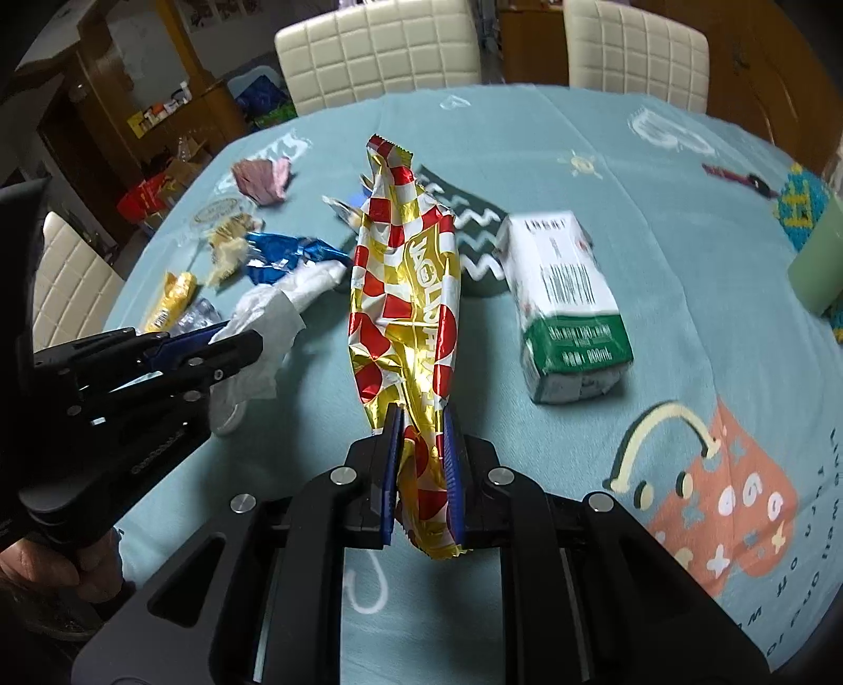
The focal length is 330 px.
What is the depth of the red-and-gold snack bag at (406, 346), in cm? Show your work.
Actual size ≈ 4.4 cm
Opposite edges: (348, 349), (457, 344)
Size in the image = √((457 − 348)² + (349 − 344)²) = 109 px
Distance from the camera = focal length × actual size / size in the image = 330 × 4.4 / 109 = 13.3 cm
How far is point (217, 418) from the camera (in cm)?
15.3
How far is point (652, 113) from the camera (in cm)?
32.7
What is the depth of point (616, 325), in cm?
13.2
